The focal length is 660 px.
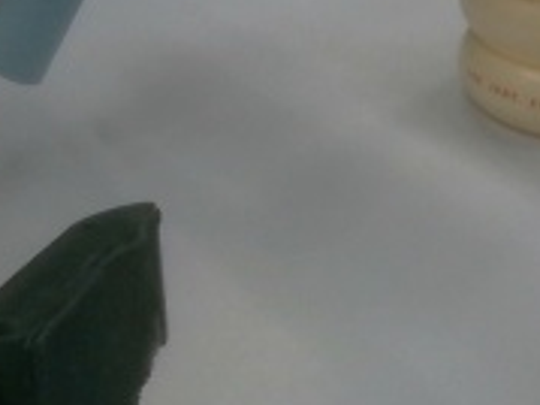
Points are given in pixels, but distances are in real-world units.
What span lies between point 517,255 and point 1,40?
0.201 m

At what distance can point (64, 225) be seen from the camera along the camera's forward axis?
27.6 cm

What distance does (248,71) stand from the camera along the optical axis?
356 mm

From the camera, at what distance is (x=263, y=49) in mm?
375

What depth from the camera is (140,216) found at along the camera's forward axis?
0.093m

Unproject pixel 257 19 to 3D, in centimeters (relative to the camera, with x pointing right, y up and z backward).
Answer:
(-0.6, 11.3, -40.7)

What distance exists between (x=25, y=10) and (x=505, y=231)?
0.630 feet

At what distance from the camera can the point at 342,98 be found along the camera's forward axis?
0.324 meters

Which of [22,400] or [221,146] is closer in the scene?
[22,400]

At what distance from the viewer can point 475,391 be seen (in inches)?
7.36

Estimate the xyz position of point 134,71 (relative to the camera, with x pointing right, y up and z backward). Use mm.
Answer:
(-74, 73, -375)

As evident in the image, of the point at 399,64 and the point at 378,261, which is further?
the point at 399,64

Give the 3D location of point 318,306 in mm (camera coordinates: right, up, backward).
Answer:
(17, -35, -222)

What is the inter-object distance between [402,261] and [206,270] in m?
0.071

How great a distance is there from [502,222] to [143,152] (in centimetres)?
16.4

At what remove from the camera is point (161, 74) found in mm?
367

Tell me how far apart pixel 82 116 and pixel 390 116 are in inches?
6.09

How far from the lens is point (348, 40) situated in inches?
14.62

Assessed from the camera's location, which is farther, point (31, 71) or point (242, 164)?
point (242, 164)

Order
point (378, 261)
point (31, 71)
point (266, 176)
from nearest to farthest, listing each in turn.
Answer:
point (378, 261)
point (31, 71)
point (266, 176)

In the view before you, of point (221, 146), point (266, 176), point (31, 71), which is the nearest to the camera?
point (31, 71)

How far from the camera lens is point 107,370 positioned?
0.080 m

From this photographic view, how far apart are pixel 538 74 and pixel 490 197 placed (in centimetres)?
5.5
